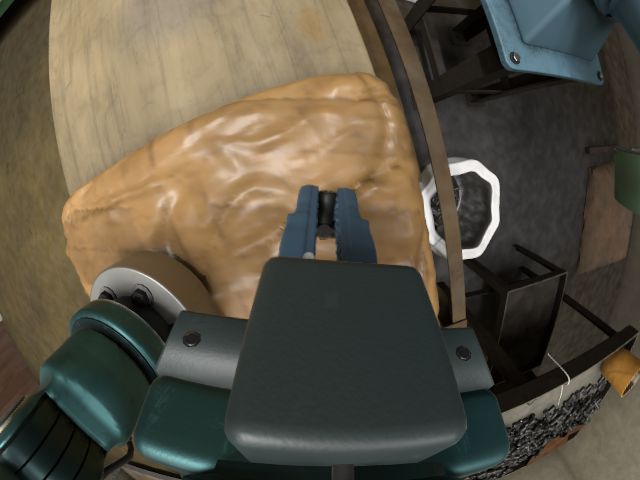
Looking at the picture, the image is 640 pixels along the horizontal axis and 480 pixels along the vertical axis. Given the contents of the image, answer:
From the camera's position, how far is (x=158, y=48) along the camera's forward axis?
8.70 inches

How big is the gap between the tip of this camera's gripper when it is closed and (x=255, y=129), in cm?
9.9

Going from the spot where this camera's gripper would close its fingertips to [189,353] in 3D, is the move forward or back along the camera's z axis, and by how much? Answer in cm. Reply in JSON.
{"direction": "back", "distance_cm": 11.4}

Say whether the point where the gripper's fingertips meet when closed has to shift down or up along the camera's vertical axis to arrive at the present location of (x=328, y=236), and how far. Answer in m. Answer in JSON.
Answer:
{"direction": "down", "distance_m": 0.024}

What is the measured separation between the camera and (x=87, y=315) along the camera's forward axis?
0.154 meters

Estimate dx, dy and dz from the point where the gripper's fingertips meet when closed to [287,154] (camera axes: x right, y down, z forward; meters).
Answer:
(-0.031, -0.045, 0.050)

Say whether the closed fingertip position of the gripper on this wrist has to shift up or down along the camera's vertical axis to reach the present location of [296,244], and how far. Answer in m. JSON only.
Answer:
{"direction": "down", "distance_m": 0.027}

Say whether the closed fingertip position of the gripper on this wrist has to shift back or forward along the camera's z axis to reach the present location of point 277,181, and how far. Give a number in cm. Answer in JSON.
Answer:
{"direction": "forward", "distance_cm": 5.7}

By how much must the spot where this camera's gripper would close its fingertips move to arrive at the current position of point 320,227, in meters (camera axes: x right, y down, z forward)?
(-0.004, 0.018, -0.004)

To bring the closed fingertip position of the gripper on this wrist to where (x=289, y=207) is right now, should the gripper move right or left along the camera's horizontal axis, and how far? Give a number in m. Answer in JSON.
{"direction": "left", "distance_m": 0.031}

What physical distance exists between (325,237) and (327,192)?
28mm

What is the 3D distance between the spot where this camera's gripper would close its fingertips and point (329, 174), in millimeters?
61

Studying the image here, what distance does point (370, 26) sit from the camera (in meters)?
0.242

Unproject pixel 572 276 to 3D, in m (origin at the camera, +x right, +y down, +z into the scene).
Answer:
(1.039, 0.150, 0.762)

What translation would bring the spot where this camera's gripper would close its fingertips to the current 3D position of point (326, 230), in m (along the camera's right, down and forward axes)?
(0.000, 0.020, -0.003)

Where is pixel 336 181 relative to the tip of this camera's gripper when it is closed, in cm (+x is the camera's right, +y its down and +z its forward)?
(1.0, -2.3, 5.6)

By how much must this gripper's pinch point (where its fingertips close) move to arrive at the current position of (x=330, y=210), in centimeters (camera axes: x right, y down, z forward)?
(0.2, 0.8, -0.6)

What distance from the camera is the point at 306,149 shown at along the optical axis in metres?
0.215
